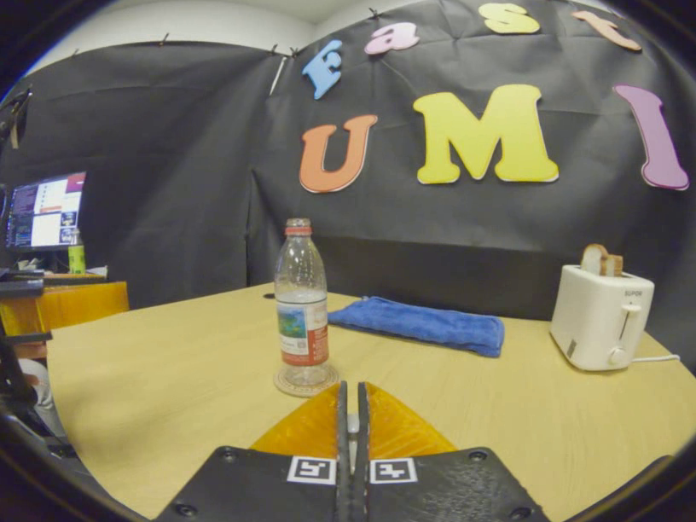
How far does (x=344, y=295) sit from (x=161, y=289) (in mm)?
705

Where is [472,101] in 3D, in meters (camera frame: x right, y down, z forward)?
(0.307, -0.458, 0.521)

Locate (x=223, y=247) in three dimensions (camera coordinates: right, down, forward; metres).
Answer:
(-0.483, -0.060, 0.986)

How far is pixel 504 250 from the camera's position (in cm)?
50.7

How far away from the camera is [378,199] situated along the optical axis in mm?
702

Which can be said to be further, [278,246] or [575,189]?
[278,246]

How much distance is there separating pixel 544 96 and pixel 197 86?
4.473 feet

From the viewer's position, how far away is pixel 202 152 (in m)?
0.935

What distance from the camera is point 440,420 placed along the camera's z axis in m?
0.231

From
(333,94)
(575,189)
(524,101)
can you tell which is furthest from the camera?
(333,94)

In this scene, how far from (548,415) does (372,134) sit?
2.731 ft

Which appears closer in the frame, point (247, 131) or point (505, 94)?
point (505, 94)

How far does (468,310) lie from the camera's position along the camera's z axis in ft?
1.925

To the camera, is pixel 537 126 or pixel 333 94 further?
pixel 333 94

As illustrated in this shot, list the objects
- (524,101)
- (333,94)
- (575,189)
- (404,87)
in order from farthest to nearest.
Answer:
(333,94) > (404,87) > (524,101) > (575,189)

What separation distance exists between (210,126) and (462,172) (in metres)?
1.043

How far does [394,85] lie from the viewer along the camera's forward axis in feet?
2.233

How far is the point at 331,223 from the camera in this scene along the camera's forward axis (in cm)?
78.6

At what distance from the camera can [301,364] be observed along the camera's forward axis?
29.6 cm

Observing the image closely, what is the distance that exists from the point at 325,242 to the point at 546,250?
0.584m

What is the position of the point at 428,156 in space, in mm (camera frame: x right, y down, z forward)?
(199, -297, 617)

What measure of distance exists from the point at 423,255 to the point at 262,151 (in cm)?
84.5

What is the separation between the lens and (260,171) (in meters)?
0.998
